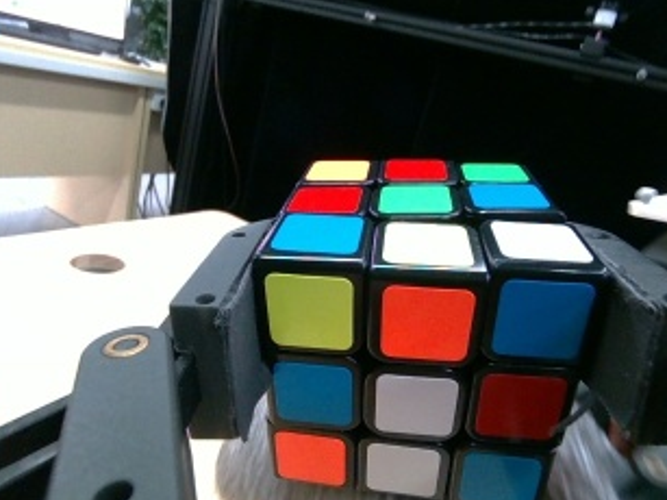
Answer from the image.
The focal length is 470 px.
How far does the camera sit from the point at (405,277)? Answer in inches. Reply in plain English.

Looks like 3.2 in.

How far is the point at (511,314) from where the picture was taken? Answer in inches. Reply in plain English.

Maybe 3.2 in.

what's the real distance the point at (218,259) to the point at (613,122)
Answer in inches. Reply in plain English.

46.0 in or so.

Depth ordering question: the point at (613,122) in front of the point at (218,259) relative to the camera?

no

How distant is the point at (381,9) from the point at (329,135)? Answer in inches. Reply in plain English.

It comes to 14.5 in.

If you measured from the camera, how much farther would the point at (329,135) be than the point at (155,340)? Answer in inches. Reply in plain English.

The gap is 51.9 in.

